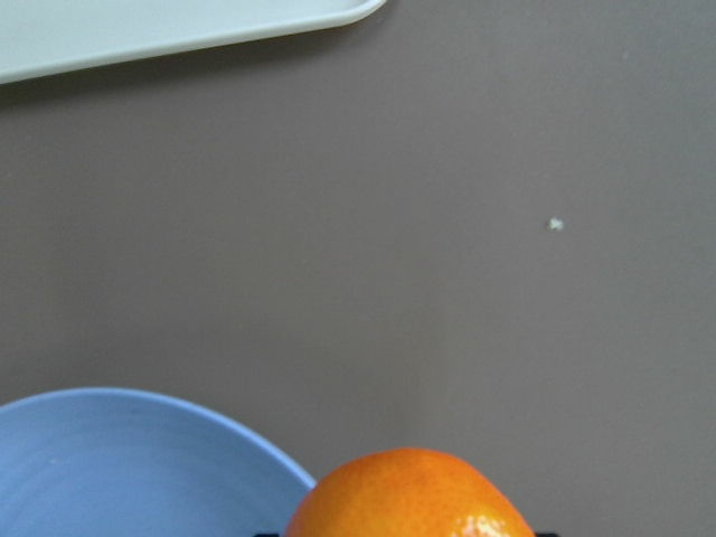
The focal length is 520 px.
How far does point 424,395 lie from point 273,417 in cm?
6.6

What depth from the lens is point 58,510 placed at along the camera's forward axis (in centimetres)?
22.3

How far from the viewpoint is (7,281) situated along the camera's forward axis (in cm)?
23.4

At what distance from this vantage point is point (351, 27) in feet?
0.744

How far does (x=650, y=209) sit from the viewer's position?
21.7 centimetres

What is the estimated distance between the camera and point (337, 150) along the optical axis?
0.226 metres

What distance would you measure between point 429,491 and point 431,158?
14.2 centimetres

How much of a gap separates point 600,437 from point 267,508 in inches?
5.53

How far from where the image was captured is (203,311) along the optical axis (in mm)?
228

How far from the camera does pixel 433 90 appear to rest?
224 mm

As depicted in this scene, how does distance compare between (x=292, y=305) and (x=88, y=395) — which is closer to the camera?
(x=88, y=395)

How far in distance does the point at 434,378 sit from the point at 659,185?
12.5cm

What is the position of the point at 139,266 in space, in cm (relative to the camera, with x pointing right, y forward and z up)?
(-9.8, 23.0, 0.0)

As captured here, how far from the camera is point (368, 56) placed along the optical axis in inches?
8.90

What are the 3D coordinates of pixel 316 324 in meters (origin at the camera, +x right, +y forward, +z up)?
(-0.019, 0.225, -0.025)

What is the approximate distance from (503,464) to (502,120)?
0.147m

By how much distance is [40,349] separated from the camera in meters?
0.232

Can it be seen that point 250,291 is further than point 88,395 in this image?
Yes

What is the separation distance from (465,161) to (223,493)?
0.174 meters

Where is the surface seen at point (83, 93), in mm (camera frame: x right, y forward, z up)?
(-125, 234, 79)
